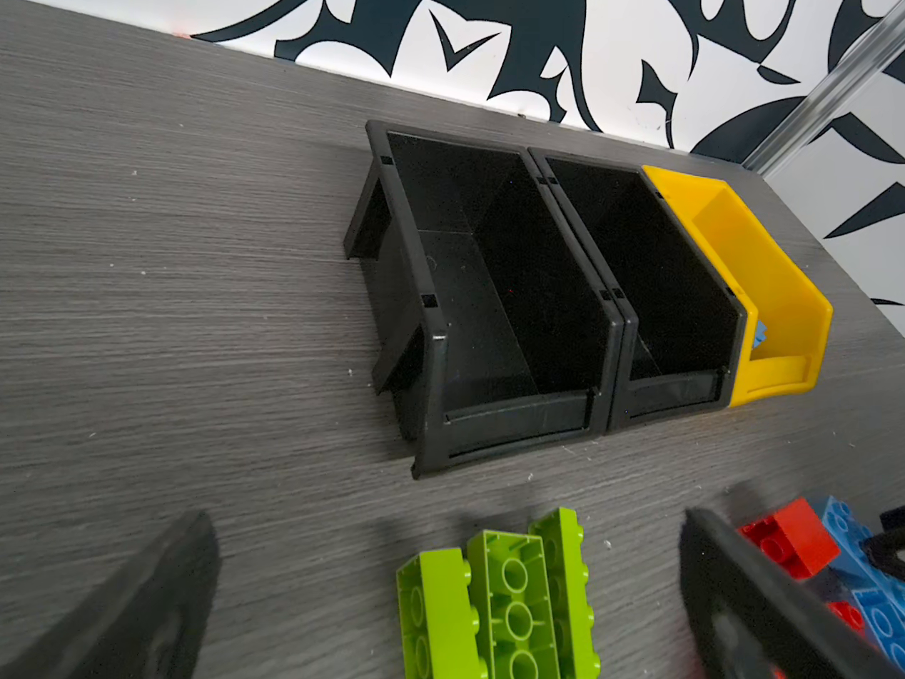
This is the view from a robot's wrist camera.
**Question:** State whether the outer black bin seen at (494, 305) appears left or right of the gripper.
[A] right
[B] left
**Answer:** [A]

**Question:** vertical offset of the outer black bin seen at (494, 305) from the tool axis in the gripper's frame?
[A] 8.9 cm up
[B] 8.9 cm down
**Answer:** [B]

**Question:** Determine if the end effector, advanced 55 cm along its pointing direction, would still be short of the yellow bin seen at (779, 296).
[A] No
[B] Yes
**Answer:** [A]

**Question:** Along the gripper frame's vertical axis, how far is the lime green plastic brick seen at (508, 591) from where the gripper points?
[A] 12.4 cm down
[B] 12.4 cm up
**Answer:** [A]

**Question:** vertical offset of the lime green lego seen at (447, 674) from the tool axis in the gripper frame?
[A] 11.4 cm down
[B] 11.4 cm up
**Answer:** [A]

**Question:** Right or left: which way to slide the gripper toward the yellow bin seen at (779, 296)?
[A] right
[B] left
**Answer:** [A]

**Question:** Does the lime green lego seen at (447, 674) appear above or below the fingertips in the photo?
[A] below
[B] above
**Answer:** [A]

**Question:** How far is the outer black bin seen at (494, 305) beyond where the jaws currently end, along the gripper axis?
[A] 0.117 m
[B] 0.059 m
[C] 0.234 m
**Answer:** [C]

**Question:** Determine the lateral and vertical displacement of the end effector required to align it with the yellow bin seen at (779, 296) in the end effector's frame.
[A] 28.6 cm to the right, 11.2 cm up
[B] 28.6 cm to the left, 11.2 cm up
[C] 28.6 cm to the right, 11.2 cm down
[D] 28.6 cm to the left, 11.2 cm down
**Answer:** [C]

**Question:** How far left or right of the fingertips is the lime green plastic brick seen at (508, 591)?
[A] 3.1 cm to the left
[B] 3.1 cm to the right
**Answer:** [B]

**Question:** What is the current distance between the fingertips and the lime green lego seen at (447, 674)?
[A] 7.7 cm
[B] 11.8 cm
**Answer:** [B]

